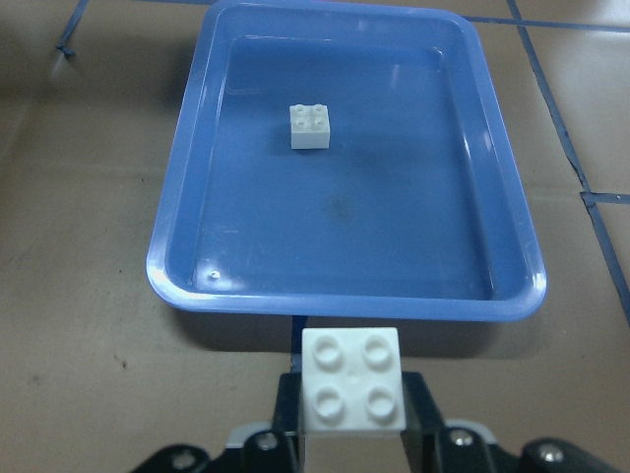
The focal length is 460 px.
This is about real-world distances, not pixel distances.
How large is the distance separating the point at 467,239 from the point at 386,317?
11.1cm

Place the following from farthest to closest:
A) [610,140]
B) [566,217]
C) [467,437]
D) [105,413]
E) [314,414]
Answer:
[610,140] → [566,217] → [105,413] → [314,414] → [467,437]

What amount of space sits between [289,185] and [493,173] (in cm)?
16.1

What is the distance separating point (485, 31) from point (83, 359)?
50.0 cm

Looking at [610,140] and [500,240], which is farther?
[610,140]

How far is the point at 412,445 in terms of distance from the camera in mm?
134

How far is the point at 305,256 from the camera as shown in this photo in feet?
1.103

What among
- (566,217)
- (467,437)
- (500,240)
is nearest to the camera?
(467,437)

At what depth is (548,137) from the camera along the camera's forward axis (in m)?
0.420

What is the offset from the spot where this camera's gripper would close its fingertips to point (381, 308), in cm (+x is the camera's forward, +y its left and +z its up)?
(12.4, -2.8, 1.3)

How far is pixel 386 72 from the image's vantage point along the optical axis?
453mm

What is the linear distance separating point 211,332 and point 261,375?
0.044m

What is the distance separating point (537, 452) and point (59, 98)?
0.451 metres

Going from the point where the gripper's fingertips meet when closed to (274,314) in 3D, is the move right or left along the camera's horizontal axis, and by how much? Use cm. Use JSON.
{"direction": "left", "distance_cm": 3.8}

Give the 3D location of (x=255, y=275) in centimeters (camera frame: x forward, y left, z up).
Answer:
(32.5, 4.4, -2.8)

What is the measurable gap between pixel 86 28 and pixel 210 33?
0.477 feet

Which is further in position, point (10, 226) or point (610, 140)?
point (610, 140)

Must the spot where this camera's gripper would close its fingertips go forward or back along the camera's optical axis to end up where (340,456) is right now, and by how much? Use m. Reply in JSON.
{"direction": "forward", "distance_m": 0.107}

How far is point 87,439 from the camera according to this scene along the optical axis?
0.265m

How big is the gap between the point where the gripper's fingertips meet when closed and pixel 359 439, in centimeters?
12.9

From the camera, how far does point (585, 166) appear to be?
404 mm

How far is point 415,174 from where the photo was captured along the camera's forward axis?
1.261 ft

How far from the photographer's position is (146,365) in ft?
0.947

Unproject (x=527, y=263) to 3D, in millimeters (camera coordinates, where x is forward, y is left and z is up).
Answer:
(308, -141, -18)

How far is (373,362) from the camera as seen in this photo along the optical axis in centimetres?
14.8

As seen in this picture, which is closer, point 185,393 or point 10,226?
point 185,393

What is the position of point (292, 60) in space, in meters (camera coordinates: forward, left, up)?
(0.454, 0.024, 0.175)
